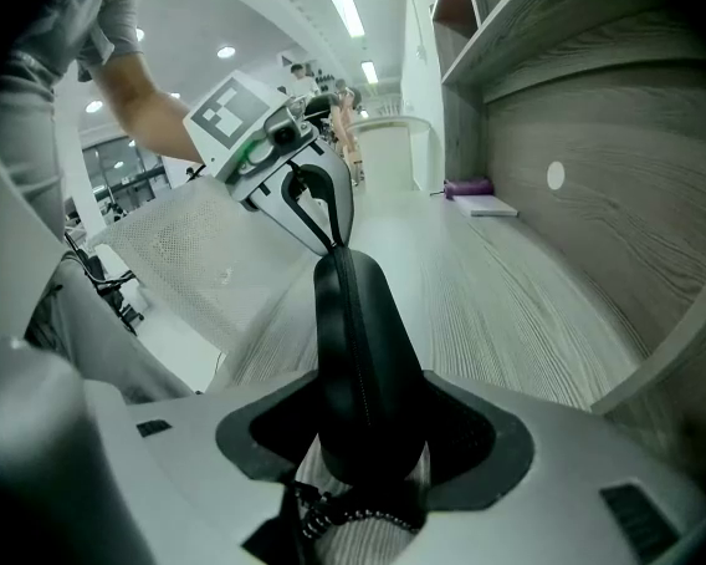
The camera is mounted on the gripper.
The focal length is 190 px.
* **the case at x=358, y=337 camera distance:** 10.4 centimeters
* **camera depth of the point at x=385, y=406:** 8.0 centimeters
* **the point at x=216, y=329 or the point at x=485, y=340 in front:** The point at x=485, y=340
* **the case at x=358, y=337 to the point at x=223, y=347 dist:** 19.1 centimeters
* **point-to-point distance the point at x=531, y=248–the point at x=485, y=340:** 22.2 centimeters
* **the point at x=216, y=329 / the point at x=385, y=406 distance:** 21.8 centimeters
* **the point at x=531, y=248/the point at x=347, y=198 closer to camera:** The point at x=347, y=198
